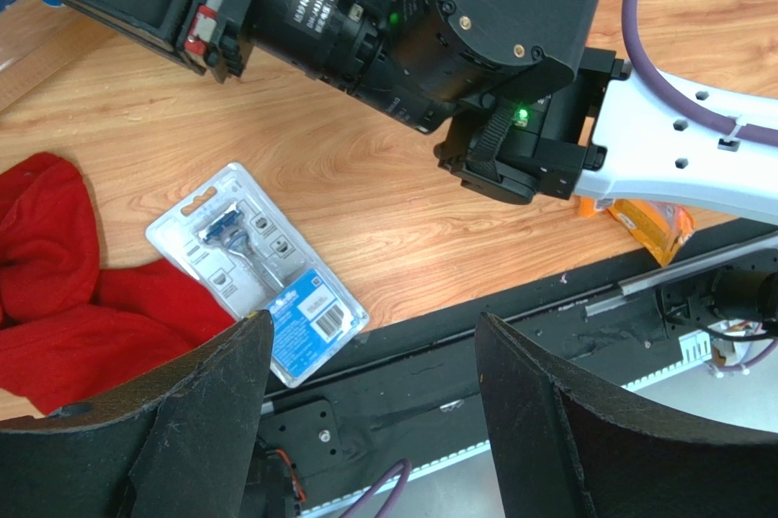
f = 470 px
For the fingertips to be even with the blister pack at (224, 234), the arm must advance 20.3 cm.
The left-right offset of the red cloth at (48, 328) with respect to the end effector is 24.2 cm left.
Measured along the approach axis, the fingertips are short of the red cloth at (48, 328) by 9.8 cm.
